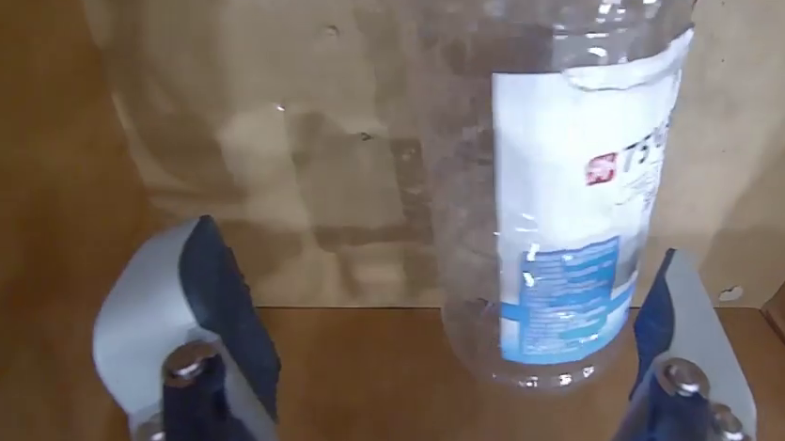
Input: Rotate this image 180 degrees: would the white-and-blue label located at column 581, row 144 then appear higher than the blue label located at column 564, row 313?
Output: no
Input: Pulling the blue label located at column 564, row 313 to centre it in the picture: is the leading edge its right or left side?
Output: left
Input: In a coordinate system for this image where y increases upward, would the blue label located at column 564, row 313 get a lower y value than the white-and-blue label located at column 581, row 144?
Output: yes
